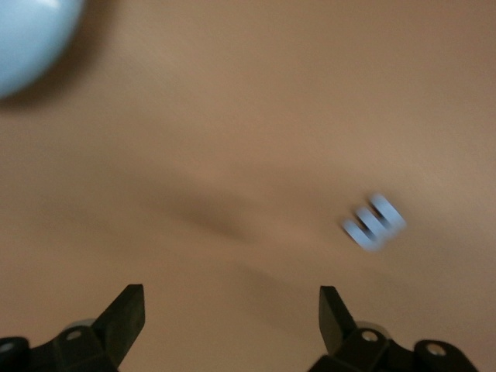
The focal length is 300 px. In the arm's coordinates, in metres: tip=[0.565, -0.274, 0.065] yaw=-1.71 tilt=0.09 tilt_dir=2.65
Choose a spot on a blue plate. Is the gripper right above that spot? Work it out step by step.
Blue plate: pixel (27, 35)
Spot straight below the gripper: (240, 253)
Gap right in the picture: about -0.139 m
Gap up in the picture: about 0.159 m
Picture right, in the arm's axes = (cos(yaw), sin(yaw)) = (cos(-1.71), sin(-1.71)) = (-0.139, -0.990)
Picture up, in the arm's axes = (-sin(yaw), cos(yaw)) = (0.990, -0.139)
Move = gap right * picture right + gap up * picture up = -0.139 * (-0.139, -0.990) + 0.159 * (0.990, -0.139) = (0.177, 0.116) m
Target = tip + move = (0.565, -0.274) + (0.177, 0.116) = (0.742, -0.158) m
Length of the move = sqrt(0.177^2 + 0.116^2) = 0.212 m
Lined up (within 0.02 m)? 0.212 >= 0.02, so no
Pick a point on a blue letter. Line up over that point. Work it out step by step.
Blue letter: pixel (373, 221)
Spot straight below the gripper: (240, 253)
Gap right in the picture: about 0.099 m
Gap up in the picture: about 0.027 m
Picture right, in the arm's axes = (cos(yaw), sin(yaw)) = (cos(-1.71), sin(-1.71)) = (-0.139, -0.990)
Picture up, in the arm's axes = (-sin(yaw), cos(yaw)) = (0.990, -0.139)
Move = gap right * picture right + gap up * picture up = 0.099 * (-0.139, -0.990) + 0.027 * (0.990, -0.139) = (0.013, -0.102) m
Target = tip + move = (0.565, -0.274) + (0.013, -0.102) = (0.578, -0.376) m
Length of the move = sqrt(0.013^2 + (-0.102)^2) = 0.103 m
Lined up before moving (within 0.02 m)? 0.103 >= 0.02, so no
